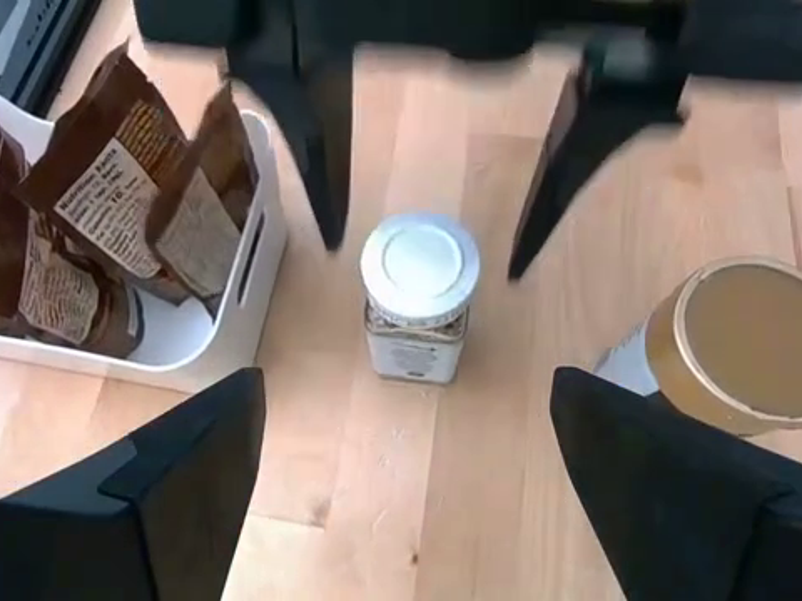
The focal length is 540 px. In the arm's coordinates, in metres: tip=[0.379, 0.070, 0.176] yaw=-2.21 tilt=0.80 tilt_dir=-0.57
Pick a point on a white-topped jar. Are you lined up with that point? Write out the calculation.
White-topped jar: pixel (420, 252)
Spot straight below the gripper: (401, 498)
Gap right in the image ≈ 0.009 m
Gap up in the image ≈ 0.075 m
Image right, in the arm's axes = (cos(yaw), sin(yaw)) = (cos(-2.21), sin(-2.21)) = (-0.597, -0.803)
Image up, in the arm's axes = (-sin(yaw), cos(yaw)) = (0.803, -0.597)
Move = gap right * image right + gap up * image up = 0.009 * (-0.597, -0.803) + 0.075 * (0.803, -0.597) = (0.055, -0.052) m
Goal = tip + move = (0.379, 0.070) + (0.055, -0.052) = (0.434, 0.018) m
Length of the move = sqrt(0.055^2 + (-0.052)^2) = 0.076 m
Lined up (within 0.02 m)? 0.076 >= 0.02, so no
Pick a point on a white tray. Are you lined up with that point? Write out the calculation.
White tray: pixel (177, 341)
Spot straight below the gripper: (401, 498)
Gap right in the image ≈ -0.124 m
Gap up in the image ≈ 0.085 m
Image right, in the arm's axes = (cos(yaw), sin(yaw)) = (cos(-2.21), sin(-2.21)) = (-0.597, -0.803)
Image up, in the arm's axes = (-sin(yaw), cos(yaw)) = (0.803, -0.597)
Move = gap right * image right + gap up * image up = -0.124 * (-0.597, -0.803) + 0.085 * (0.803, -0.597) = (0.142, 0.049) m
Goal = tip + move = (0.379, 0.070) + (0.142, 0.049) = (0.521, 0.119) m
Length of the move = sqrt(0.142^2 + 0.049^2) = 0.150 m
Lined up (within 0.02 m)? 0.150 >= 0.02, so no
